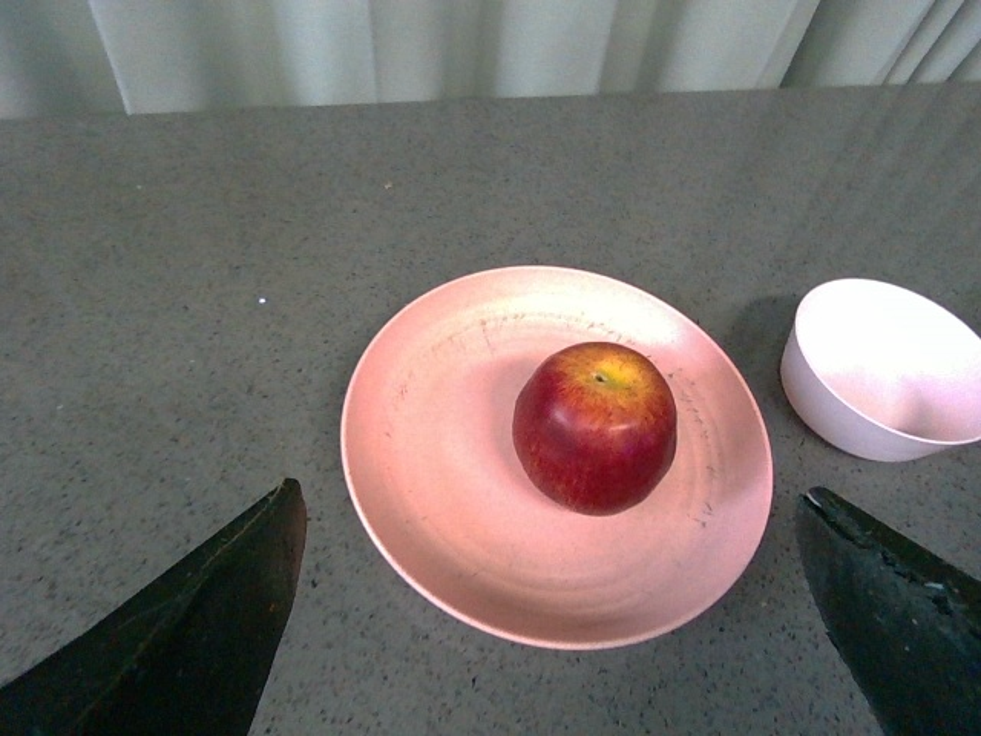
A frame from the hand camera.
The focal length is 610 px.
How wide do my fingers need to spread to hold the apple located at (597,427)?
7.7 centimeters

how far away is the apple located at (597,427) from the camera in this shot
26.8 centimeters

